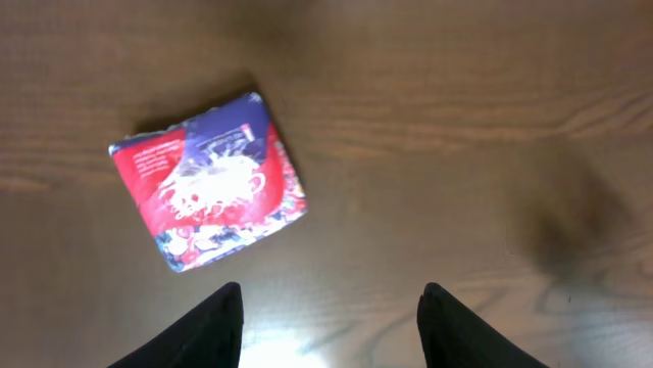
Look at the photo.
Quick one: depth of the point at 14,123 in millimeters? 299 millimeters.
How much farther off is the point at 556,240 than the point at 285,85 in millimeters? The point at 556,240 is 74 millimeters farther back.
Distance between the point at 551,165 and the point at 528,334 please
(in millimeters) Somewhere around 219 millimeters.
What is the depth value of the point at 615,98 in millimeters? 454 millimeters from the camera.
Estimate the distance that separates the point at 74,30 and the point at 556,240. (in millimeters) Estimated: 592 millimeters.
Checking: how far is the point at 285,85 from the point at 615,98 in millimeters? Estimated: 455 millimeters.
